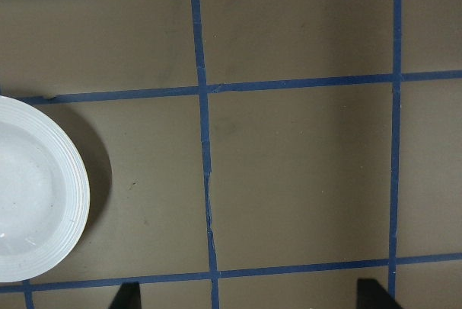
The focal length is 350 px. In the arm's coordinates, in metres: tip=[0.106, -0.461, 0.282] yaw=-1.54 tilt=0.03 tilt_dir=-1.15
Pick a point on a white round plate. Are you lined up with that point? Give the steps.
White round plate: pixel (31, 179)
Where the gripper would land: (223, 183)
Offset right in the image ≈ -0.237 m
Offset up in the image ≈ 0.012 m
Image right, in the arm's axes = (cos(yaw), sin(yaw)) = (cos(-1.54), sin(-1.54)) = (0.031, -1.000)
Image up, in the arm's axes = (-sin(yaw), cos(yaw)) = (1.000, 0.031)
Move = offset right × image right + offset up × image up = -0.237 × (0.031, -1.000) + 0.012 × (1.000, 0.031) = (0.005, 0.237) m
Target = tip + move = (0.106, -0.461) + (0.005, 0.237) = (0.111, -0.224) m
Distance to move = √(0.005² + 0.237²) = 0.237 m
Lined up (within 0.02 m)? 0.237 ≥ 0.02, so no
